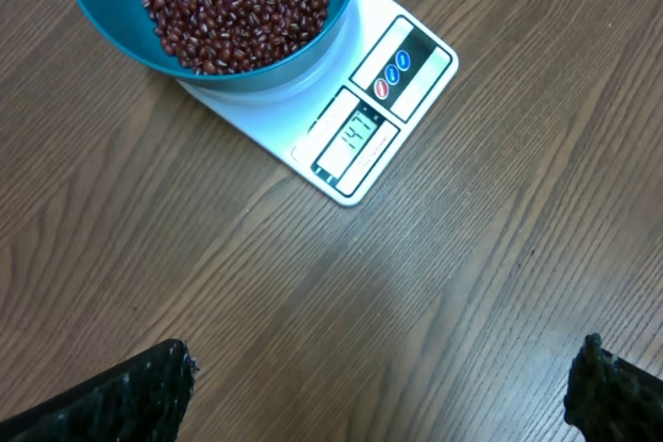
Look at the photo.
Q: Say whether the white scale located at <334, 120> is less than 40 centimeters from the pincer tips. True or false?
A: True
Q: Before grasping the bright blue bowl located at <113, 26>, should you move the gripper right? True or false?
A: False
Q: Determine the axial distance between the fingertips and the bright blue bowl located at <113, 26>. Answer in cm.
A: I'd say 18.3 centimeters.
